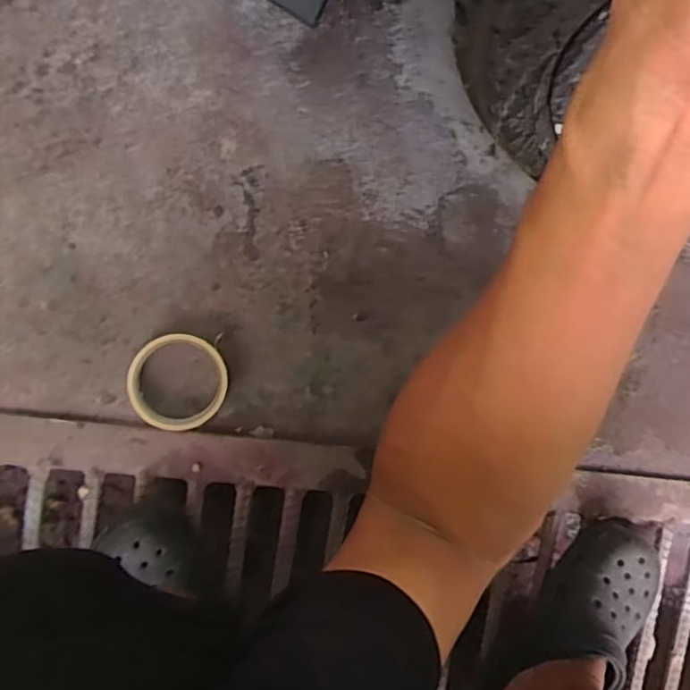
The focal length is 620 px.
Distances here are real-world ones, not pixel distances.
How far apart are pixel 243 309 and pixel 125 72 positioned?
0.24m

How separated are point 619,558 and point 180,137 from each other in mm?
613

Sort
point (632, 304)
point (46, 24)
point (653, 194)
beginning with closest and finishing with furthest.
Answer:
point (653, 194), point (632, 304), point (46, 24)

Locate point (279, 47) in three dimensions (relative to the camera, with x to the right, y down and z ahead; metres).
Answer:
(-0.063, -0.285, 0.593)

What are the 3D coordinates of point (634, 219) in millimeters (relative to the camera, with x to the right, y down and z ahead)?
(100, -43, 213)

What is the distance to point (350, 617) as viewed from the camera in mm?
263

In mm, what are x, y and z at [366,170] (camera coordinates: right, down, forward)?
(21, -174, 616)

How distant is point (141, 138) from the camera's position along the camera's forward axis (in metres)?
0.59

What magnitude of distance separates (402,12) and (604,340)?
0.49 meters

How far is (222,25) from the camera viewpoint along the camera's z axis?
58.3 centimetres

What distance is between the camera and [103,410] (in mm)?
611

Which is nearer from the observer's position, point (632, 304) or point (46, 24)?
point (632, 304)

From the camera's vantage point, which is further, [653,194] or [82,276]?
[82,276]

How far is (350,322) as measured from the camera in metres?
0.63

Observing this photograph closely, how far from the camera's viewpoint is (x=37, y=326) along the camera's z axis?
1.949ft

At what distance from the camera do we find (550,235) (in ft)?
0.75

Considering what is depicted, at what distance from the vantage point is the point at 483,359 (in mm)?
262

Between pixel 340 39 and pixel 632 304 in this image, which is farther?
pixel 340 39

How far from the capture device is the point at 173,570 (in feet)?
1.96

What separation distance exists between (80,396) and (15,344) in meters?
0.08

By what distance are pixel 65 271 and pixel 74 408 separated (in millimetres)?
134

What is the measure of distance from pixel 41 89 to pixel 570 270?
0.54m

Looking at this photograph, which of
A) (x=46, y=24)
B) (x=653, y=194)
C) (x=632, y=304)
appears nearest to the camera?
(x=653, y=194)
